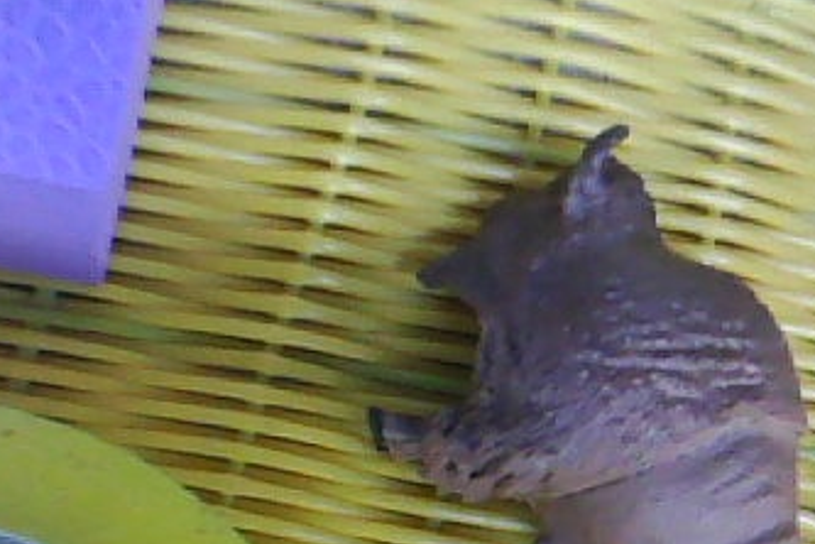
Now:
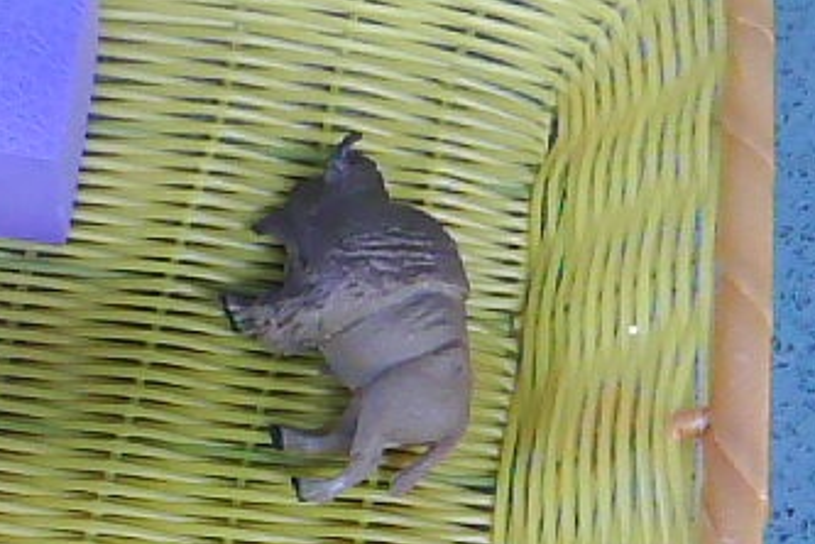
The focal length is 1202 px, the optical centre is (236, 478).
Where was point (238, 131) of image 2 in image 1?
[396, 98]
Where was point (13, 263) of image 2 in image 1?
[14, 309]
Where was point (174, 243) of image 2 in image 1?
[284, 289]
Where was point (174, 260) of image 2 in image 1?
[283, 320]
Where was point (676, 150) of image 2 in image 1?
out of view
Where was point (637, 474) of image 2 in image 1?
out of view
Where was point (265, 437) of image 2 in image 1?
out of view
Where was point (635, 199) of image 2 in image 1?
out of view
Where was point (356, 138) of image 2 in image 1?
[609, 130]
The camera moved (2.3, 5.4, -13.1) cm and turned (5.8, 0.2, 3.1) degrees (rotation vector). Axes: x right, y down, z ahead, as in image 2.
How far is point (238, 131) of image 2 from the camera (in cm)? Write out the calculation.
Match in image 1: (396, 98)
Lens distortion: small
Corrected for the turn = (396, 98) rotated by (-5.8, -0.2, -3.1) degrees = (371, 221)
Disparity in x = 371 − 238 = 133 px
Pixels from centre = 371 − 236 = 135 px
Depth = (focal length × move right − pixels from centre × move ahead) ÷ disparity = (1202 × 2.3 − 135 × (-13.1)) ÷ 133 = (2764.6 − (-1768.5)) ÷ 133 = 4533.1 ÷ 133 = 34.1 cm
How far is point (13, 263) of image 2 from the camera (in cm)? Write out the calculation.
Match in image 1: (14, 309)
Lens distortion: small
Corrected for the turn = (14, 309) rotated by (-5.8, -0.2, -3.1) degrees = (6, 444)
Disparity in y = 444 − 263 = 181 px
Pixels from centre = 444 − 478 = -34 px
Depth = (focal length × move down − pixels from centre × move ahead) ÷ disparity = (1202 × 5.4 − (-34) × (-13.1)) ÷ 181 = (6490.8 − 445.4) ÷ 181 = 6045.4 ÷ 181 = 33.4 cm
